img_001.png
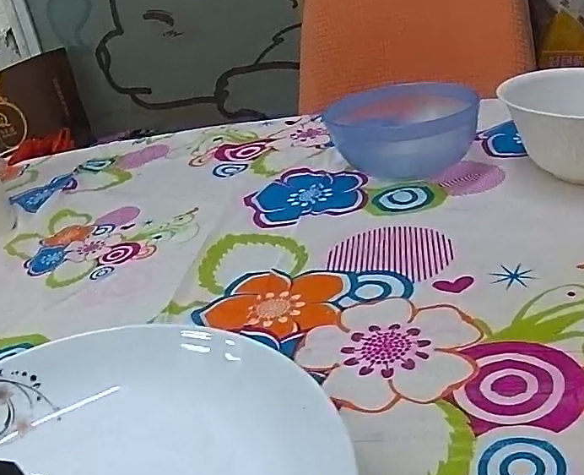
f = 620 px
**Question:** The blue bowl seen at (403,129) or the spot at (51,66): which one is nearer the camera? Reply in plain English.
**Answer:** Of the two, the blue bowl seen at (403,129) and the spot at (51,66), the one nearest the camera is the blue bowl seen at (403,129).

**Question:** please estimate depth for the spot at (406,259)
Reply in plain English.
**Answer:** Along the camera's viewing axis, the spot at (406,259) is 12 inches out.

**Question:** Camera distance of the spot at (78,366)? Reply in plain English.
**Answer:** The spot at (78,366) has a depth from the camera of 8 inches.

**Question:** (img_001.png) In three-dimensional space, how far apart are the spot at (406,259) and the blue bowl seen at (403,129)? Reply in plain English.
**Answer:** The direct distance between the spot at (406,259) and the blue bowl seen at (403,129) works out to 3 inches.

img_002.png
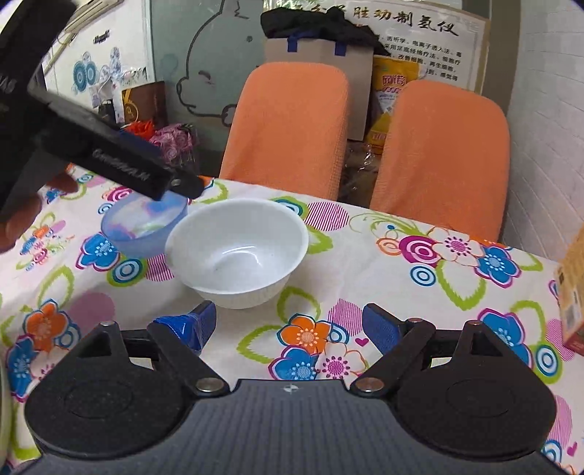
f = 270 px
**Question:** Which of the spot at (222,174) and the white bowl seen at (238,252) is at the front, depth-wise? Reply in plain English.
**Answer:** Of the two, the spot at (222,174) and the white bowl seen at (238,252), the one nearest the camera is the white bowl seen at (238,252).

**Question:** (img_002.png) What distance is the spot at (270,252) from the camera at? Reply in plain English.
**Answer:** The distance from the camera to the spot at (270,252) is 10 inches.

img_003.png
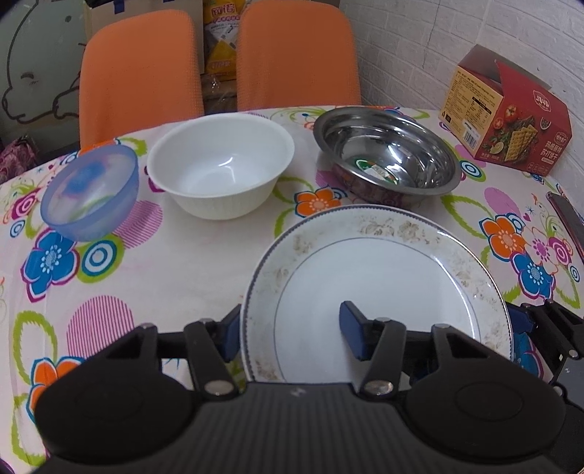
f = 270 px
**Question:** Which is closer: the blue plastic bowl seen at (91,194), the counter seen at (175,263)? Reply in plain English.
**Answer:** For the blue plastic bowl seen at (91,194) versus the counter seen at (175,263), closer to the camera is the counter.

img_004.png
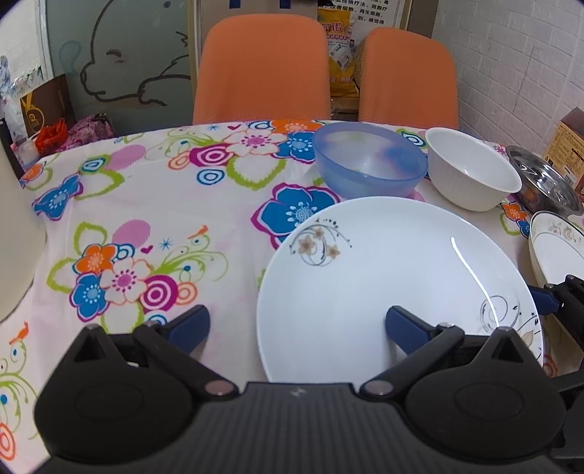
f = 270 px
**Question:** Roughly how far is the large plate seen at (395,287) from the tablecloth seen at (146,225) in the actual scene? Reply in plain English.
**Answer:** A straight line from the large plate seen at (395,287) to the tablecloth seen at (146,225) would be 7 inches long.

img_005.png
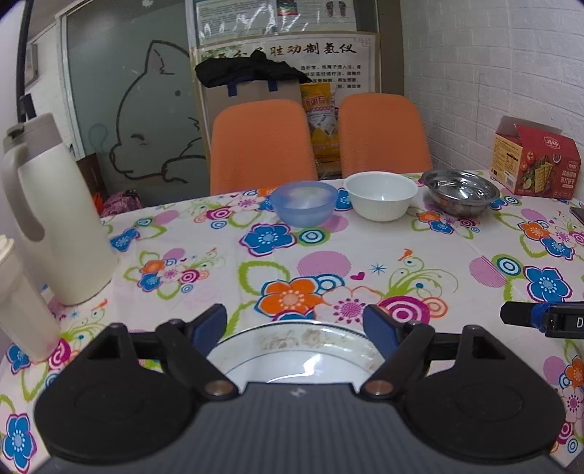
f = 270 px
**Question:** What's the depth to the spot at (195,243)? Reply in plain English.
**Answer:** From the look of it, the spot at (195,243) is 15 inches from the camera.

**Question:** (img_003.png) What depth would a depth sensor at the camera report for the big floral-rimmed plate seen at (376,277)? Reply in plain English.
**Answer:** From the look of it, the big floral-rimmed plate seen at (376,277) is 7 inches from the camera.

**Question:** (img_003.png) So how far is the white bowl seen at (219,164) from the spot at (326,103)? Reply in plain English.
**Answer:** The actual distance between the white bowl seen at (219,164) and the spot at (326,103) is close to 25 inches.

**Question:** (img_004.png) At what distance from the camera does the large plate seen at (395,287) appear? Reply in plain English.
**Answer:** The large plate seen at (395,287) appears at a camera distance of 6 inches.

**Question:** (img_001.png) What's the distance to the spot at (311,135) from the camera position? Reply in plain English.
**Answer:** Measured from the camera, the spot at (311,135) is 20 inches away.

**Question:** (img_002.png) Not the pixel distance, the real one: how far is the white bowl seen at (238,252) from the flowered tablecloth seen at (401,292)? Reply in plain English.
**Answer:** From the white bowl seen at (238,252) to the flowered tablecloth seen at (401,292) it is 6 inches.

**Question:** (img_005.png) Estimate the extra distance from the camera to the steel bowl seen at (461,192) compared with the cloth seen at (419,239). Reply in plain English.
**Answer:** Seen from the camera, the steel bowl seen at (461,192) lies further off than the cloth seen at (419,239) by about 3 inches.

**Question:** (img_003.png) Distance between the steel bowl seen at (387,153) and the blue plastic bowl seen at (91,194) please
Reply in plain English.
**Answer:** The distance from the steel bowl seen at (387,153) to the blue plastic bowl seen at (91,194) is 12 inches.

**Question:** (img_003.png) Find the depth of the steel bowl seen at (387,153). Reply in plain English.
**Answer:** The steel bowl seen at (387,153) lies at roughly 10 inches from the camera.

